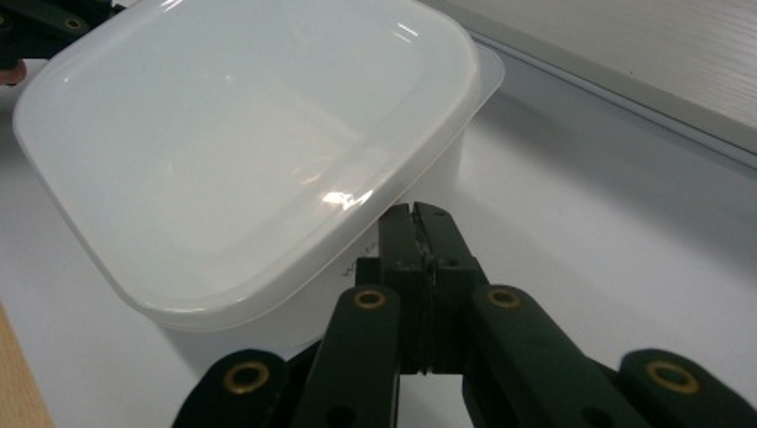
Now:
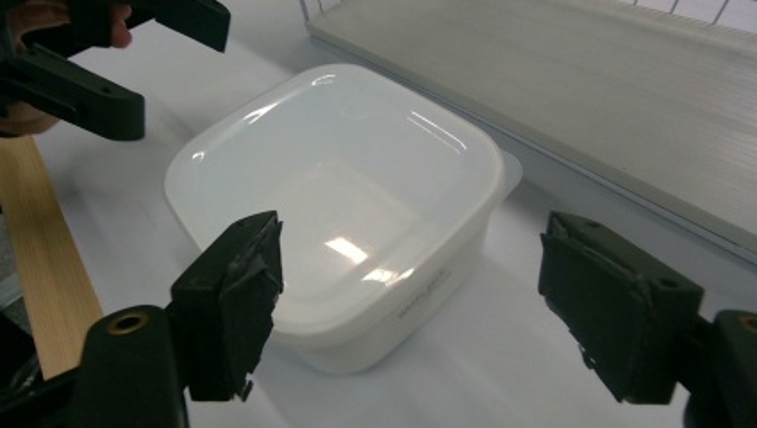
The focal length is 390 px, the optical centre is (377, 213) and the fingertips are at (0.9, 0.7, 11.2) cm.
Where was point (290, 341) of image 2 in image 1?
[174, 322]
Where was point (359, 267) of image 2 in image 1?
[283, 206]
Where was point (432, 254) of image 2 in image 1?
[380, 186]
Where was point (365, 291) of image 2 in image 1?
[287, 241]
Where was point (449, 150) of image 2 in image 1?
[403, 45]
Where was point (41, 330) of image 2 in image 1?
out of view
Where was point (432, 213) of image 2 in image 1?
[382, 131]
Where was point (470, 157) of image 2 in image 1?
[434, 54]
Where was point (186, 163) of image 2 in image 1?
[49, 90]
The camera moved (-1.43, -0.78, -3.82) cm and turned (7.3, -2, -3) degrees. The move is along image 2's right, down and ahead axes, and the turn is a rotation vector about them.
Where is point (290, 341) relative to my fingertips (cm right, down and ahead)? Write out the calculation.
In image 1: (174, 322)
Lens distortion: small
Without the rotation = (174, 322) rotated by (-7.3, 2, 3) degrees = (176, 364)
Disparity in x = 176 − 290 = -114 px
Pixels from centre = 176 − 377 = -201 px
Depth = (focal length × move right − pixels from centre × move ahead) / disparity = (390 × (-1.43) − (-201) × (-3.82)) / (-114) = (-557.7 − 767.82) / (-114) = -1325.52 / (-114) = 11.6 cm
Right of the camera = (x − centre x) × depth / focal length = (290 − 377) × 11.6 / 390 = -2.6 cm
Down from the camera = (y − centre y) × depth / focal length = (341 − 213) × 11.6 / 390 = 3.8 cm
Offset = (right, down, depth) − fingertips = (-2.6, 3.8, 11.6) − (0.9, 0.7, 11.2) = (-3.5, 3.1, 0.4) cm
Would the fingertips close on that exact spot? no
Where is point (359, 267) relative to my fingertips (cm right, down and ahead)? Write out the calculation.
In image 1: (283, 206)
Lens distortion: small
Without the rotation = (283, 206) rotated by (-7.3, 2, 3) degrees = (296, 251)
Disparity in x = 296 − 359 = -63 px
Pixels from centre = 296 − 377 = -81 px
Depth = (focal length × move right − pixels from centre × move ahead) / disparity = (390 × (-1.43) − (-81) × (-3.82)) / (-63) = (-557.7 − 309.42) / (-63) = -867.12 / (-63) = 13.8 cm
Right of the camera = (x − centre x) × depth / focal length = (359 − 377) × 13.8 / 390 = -0.6 cm
Down from the camera = (y − centre y) × depth / focal length = (267 − 213) × 13.8 / 390 = 1.9 cm
Offset = (right, down, depth) − fingertips = (-0.6, 1.9, 13.8) − (0.9, 0.7, 11.2) = (-1.5, 1.2, 2.6) cm
Would the fingertips close on that exact spot? no
